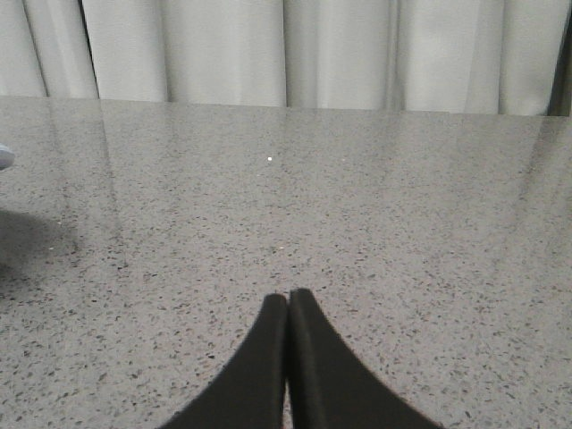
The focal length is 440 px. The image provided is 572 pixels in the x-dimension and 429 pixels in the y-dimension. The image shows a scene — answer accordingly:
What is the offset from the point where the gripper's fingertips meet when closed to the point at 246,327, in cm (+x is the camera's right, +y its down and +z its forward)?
(-2.2, 3.0, 10.3)

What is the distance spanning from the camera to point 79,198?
34.4cm

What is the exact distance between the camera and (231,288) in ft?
0.816

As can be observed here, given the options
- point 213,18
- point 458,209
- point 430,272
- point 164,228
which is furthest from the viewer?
point 213,18

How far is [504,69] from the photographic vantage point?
0.595m

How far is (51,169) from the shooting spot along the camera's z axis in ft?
1.293

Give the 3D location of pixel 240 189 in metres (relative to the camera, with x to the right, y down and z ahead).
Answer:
(-0.041, -0.013, 0.367)

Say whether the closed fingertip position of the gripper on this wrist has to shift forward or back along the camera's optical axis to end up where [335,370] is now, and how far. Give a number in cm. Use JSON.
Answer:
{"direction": "back", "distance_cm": 4.1}

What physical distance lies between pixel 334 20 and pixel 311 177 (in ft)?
0.908

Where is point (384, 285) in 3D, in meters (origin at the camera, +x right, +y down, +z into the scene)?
(0.055, 0.046, 0.253)

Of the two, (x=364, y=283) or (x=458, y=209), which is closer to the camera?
(x=364, y=283)

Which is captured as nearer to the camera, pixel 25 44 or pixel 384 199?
pixel 384 199

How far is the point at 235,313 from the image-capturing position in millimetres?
230

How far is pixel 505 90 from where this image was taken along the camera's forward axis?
1.990ft

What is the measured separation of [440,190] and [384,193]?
0.050 metres

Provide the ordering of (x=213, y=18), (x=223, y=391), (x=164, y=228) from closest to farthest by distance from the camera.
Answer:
(x=223, y=391) < (x=164, y=228) < (x=213, y=18)

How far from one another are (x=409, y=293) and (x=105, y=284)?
17.2cm

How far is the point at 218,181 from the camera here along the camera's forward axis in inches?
15.01

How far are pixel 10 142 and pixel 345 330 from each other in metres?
0.412

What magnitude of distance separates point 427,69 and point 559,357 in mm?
467

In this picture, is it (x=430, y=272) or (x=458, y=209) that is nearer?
(x=430, y=272)

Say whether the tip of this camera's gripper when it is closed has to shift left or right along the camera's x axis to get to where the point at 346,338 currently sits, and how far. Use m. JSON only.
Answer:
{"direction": "right", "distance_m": 0.027}

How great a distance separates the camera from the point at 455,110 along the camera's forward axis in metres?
0.614

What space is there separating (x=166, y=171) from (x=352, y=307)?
23.5 cm

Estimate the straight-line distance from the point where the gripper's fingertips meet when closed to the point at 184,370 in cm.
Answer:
10.1

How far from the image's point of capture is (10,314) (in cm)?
22.5

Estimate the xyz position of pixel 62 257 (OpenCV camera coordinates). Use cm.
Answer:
(-14.0, 3.2, 27.2)
